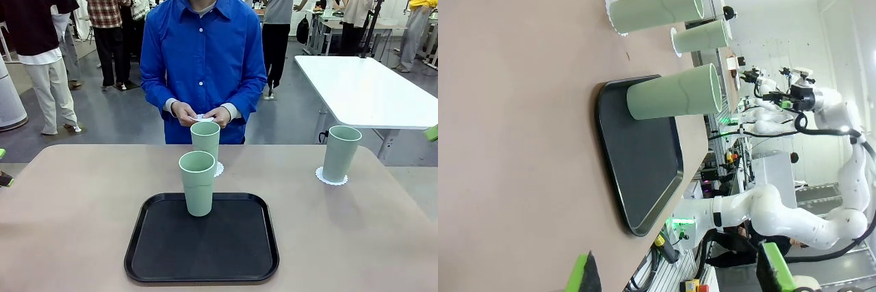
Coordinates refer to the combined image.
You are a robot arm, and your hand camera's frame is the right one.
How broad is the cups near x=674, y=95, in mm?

70 millimetres

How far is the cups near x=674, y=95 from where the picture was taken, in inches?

19.5 inches

